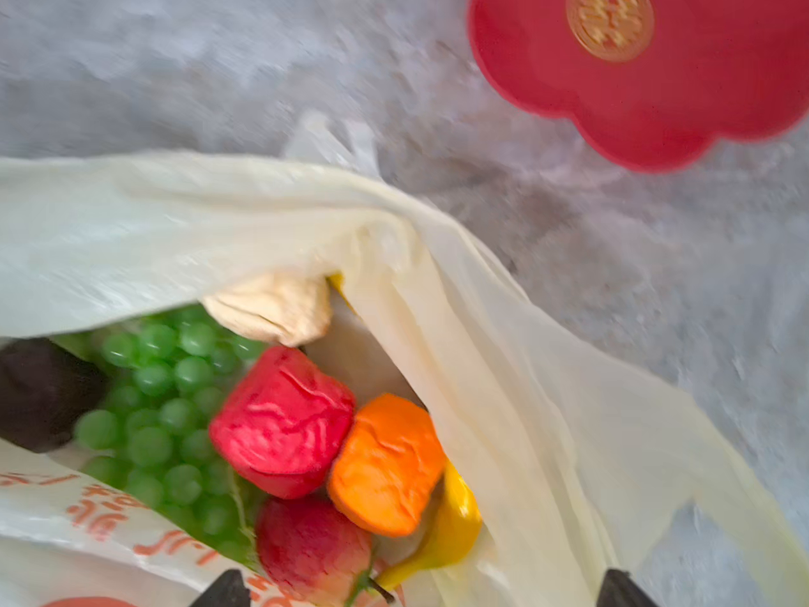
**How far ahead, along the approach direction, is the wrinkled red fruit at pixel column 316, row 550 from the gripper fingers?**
Approximately 9.1 cm

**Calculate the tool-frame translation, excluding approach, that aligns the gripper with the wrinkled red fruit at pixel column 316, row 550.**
Left by 5.4 cm / down by 10.0 cm

